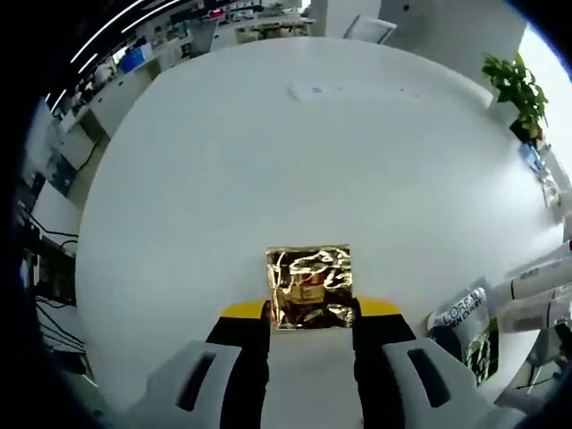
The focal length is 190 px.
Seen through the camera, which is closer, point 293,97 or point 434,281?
point 434,281

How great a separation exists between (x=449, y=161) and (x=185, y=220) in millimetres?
346

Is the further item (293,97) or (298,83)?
(298,83)

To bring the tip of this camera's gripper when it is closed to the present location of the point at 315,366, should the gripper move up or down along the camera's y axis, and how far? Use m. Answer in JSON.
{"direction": "down", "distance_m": 0.064}

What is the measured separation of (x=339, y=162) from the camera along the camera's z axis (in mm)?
193

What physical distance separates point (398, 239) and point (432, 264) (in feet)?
0.149

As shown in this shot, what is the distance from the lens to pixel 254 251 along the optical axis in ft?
0.497

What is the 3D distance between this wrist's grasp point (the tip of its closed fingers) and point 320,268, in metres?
0.022

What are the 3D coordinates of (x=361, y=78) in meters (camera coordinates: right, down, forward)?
(0.118, -0.295, 0.303)

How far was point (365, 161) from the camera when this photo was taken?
0.196 m

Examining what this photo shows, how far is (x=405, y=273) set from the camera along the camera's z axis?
5.75 inches

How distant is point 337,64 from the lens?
33.3 centimetres

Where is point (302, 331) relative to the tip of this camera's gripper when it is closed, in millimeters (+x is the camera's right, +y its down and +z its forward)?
(1, 35, 2)

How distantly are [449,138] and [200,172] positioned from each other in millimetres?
384

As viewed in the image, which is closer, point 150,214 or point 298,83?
point 150,214

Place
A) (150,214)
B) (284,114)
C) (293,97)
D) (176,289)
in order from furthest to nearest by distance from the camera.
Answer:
(293,97) > (284,114) > (150,214) > (176,289)

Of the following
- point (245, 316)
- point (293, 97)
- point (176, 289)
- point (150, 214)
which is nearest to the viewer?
point (245, 316)

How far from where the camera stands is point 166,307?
0.125 metres

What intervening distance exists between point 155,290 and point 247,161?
16.5 centimetres

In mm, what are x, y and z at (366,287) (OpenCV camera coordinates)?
(50, 55, 142)

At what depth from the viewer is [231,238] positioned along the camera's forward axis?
15.6cm

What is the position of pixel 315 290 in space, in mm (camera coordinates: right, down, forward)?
(7, 49, 126)

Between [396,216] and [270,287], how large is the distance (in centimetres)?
13.1

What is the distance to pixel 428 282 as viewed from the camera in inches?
5.58

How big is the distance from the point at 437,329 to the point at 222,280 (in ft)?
0.647

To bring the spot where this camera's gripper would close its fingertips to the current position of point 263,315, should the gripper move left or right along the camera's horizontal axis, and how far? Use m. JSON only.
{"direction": "left", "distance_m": 0.018}

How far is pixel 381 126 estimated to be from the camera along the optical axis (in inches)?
8.95
